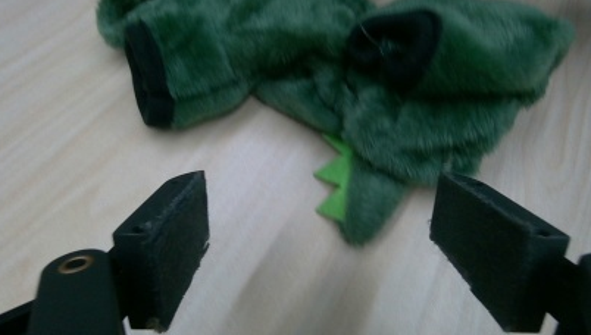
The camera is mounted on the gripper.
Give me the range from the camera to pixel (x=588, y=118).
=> 17.4 cm.
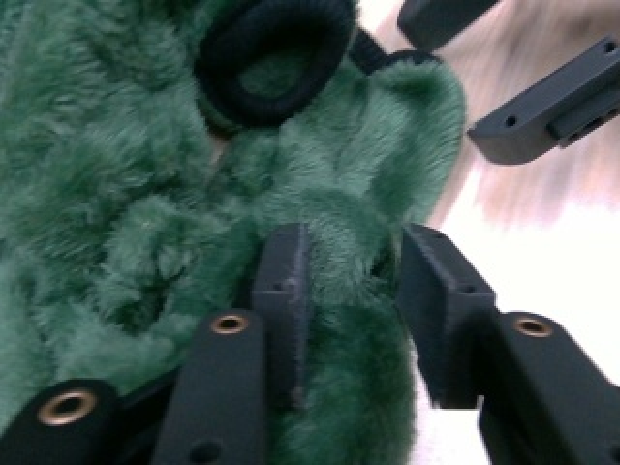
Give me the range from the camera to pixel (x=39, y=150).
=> 9.5 cm.
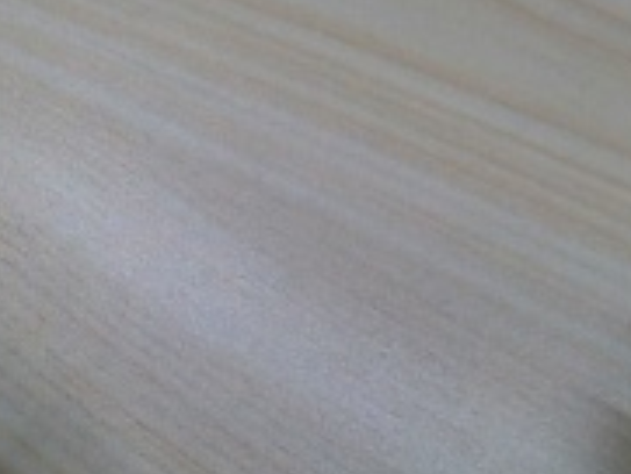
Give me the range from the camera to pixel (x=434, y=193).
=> 12.2 cm.
